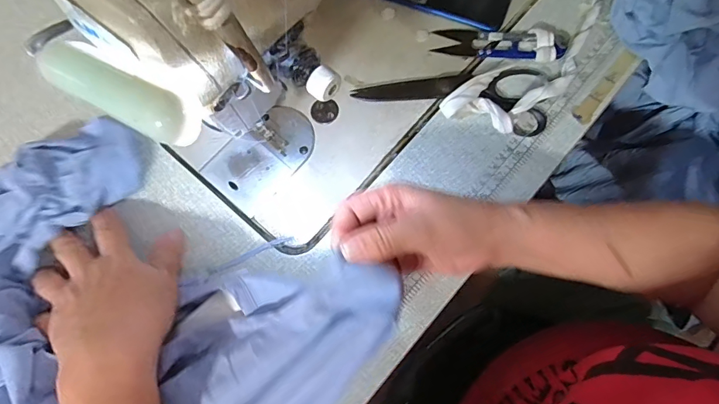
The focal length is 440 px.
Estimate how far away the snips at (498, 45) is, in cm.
39.6
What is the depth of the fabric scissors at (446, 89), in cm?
37.9
